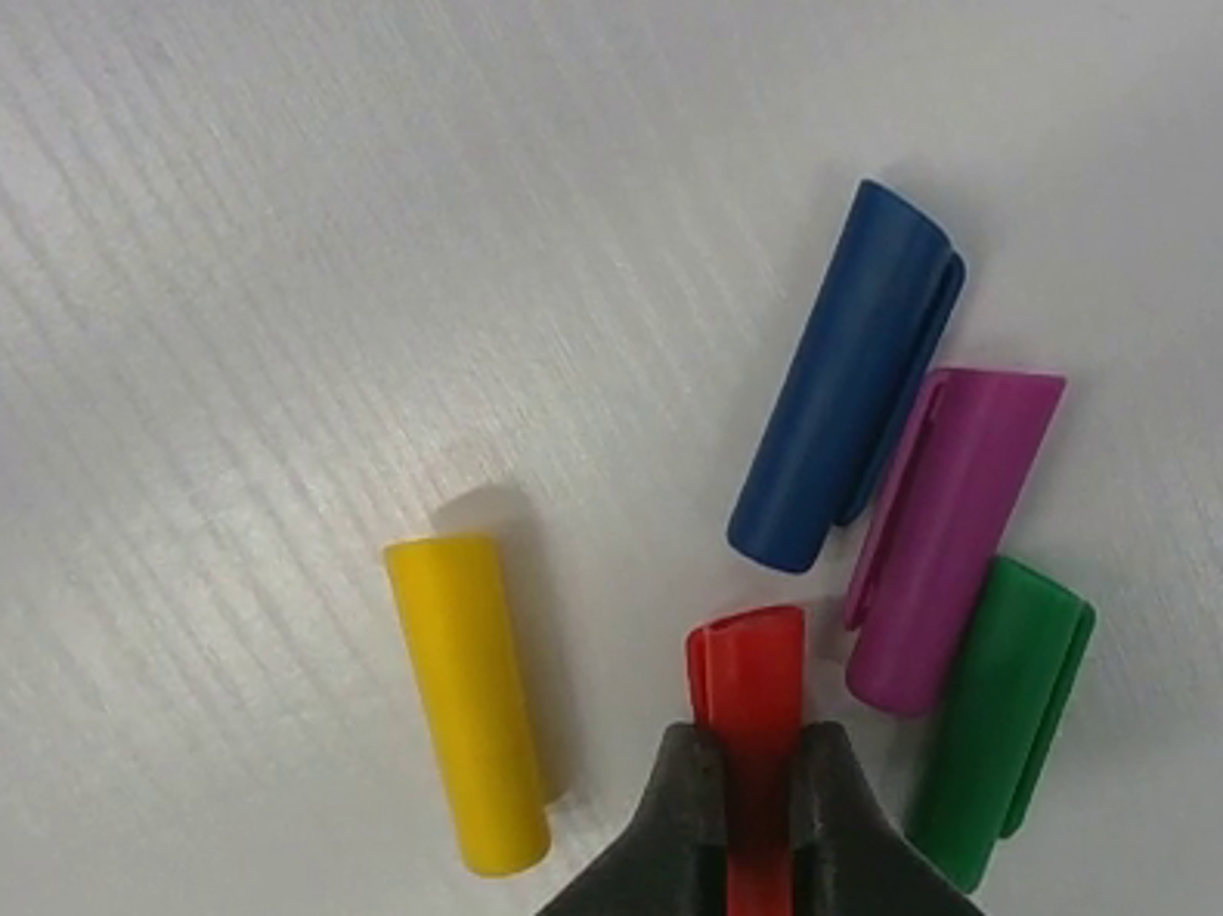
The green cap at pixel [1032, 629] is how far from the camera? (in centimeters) It's roughly 13.8 centimeters from the lens.
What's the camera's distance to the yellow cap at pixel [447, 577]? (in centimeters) Somewhere near 13.4 centimeters.
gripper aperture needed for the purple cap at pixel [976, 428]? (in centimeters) Just about 1.4 centimeters.
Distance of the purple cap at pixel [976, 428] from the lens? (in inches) Maybe 5.1 inches.
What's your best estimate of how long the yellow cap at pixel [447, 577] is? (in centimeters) It's 4.1 centimeters long.
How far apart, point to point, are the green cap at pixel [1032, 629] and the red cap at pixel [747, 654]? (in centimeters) About 3.2 centimeters.
